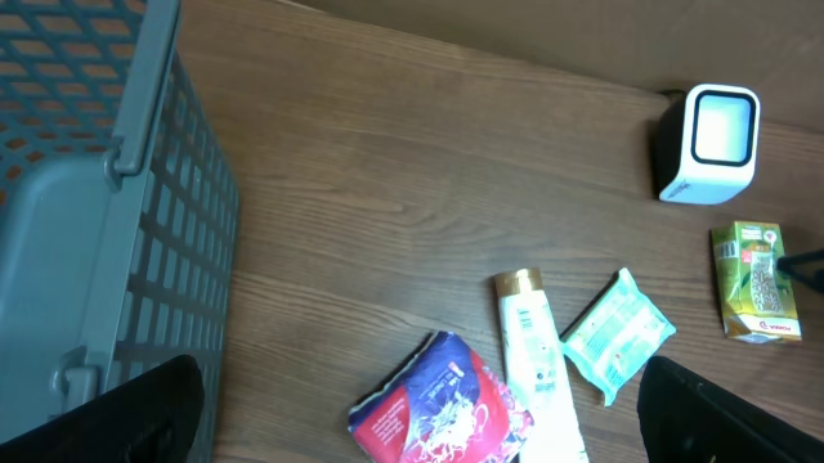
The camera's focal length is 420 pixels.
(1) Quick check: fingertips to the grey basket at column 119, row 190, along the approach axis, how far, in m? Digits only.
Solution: 0.12
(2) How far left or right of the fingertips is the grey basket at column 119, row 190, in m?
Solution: left by 0.14
